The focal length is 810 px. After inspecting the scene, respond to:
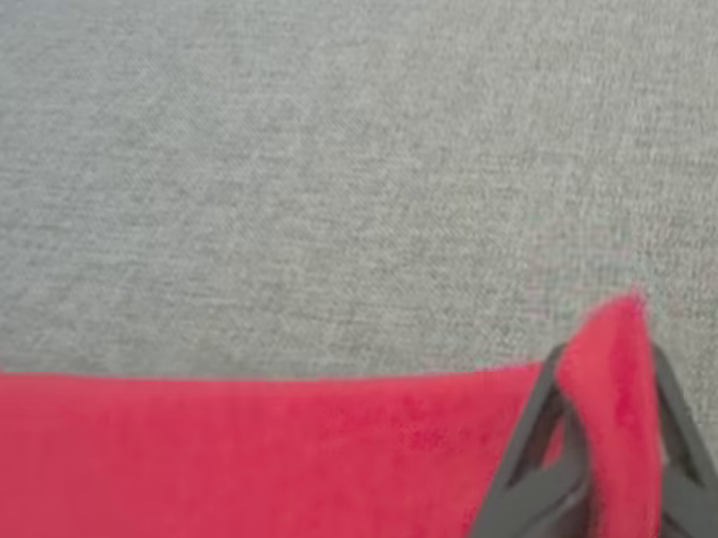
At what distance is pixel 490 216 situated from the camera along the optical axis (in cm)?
15.2

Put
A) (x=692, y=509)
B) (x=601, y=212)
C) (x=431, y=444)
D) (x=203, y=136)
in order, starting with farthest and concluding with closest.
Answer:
(x=203, y=136), (x=601, y=212), (x=431, y=444), (x=692, y=509)

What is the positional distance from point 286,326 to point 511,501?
0.07 metres

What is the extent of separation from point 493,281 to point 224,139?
0.07 m

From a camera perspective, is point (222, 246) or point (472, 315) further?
point (222, 246)

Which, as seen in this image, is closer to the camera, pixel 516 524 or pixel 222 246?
pixel 516 524

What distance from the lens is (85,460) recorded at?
0.14m

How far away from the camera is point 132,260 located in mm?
167

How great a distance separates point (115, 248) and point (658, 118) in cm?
10.7

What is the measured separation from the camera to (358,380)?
0.440 ft

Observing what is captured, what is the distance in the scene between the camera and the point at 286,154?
0.18 metres

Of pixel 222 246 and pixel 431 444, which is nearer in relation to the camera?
pixel 431 444

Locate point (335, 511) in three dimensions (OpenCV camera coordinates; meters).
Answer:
(-0.004, 0.034, 0.119)

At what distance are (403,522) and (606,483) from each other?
4.3cm

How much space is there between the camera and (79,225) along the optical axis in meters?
0.18

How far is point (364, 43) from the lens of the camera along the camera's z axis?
7.92 inches

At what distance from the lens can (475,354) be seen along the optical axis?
132 mm

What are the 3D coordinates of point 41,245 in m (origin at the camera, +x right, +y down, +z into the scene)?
(-0.057, -0.004, 0.176)

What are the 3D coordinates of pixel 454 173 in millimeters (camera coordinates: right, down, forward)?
(18, -19, 162)

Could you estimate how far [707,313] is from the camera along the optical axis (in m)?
0.12

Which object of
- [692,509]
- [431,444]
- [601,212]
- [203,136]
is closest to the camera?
[692,509]

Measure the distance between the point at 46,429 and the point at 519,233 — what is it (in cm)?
8.2
